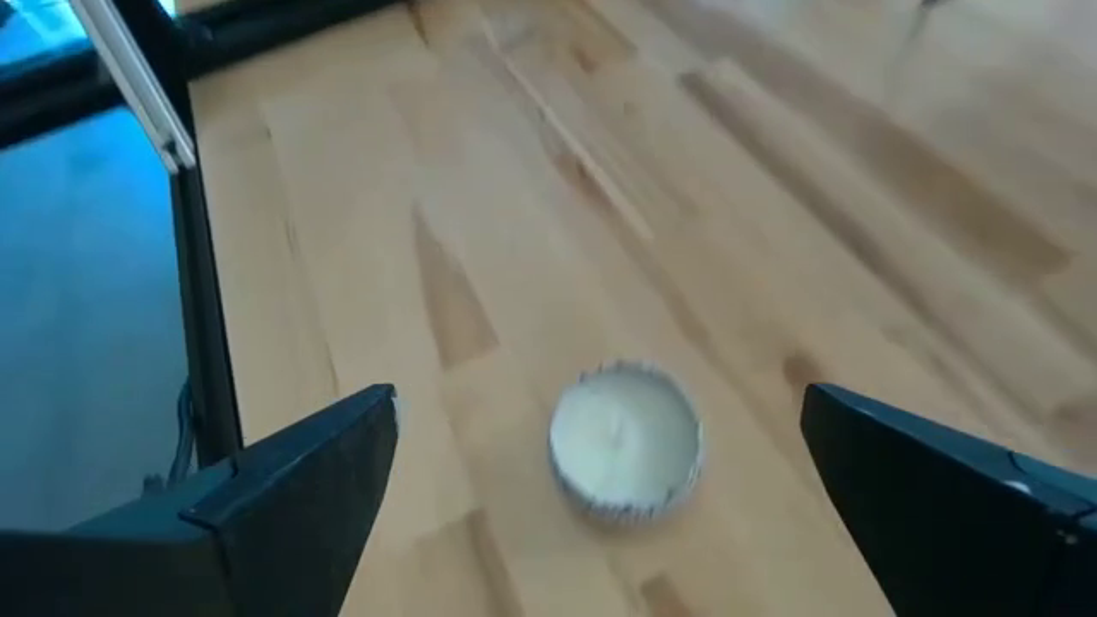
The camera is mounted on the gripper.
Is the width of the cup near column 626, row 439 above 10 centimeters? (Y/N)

N

